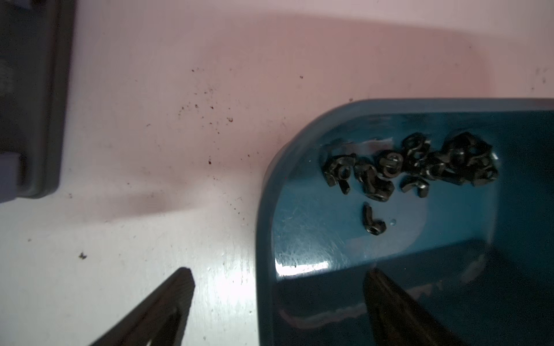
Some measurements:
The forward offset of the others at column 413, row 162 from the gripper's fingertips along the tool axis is 7.8 cm.
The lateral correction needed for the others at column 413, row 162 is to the right.
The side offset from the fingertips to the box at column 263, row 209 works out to 0.6 cm left.
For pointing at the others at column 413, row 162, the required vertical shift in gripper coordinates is up.
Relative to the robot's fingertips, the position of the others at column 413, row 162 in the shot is higher.
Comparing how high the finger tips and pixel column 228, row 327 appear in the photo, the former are higher.
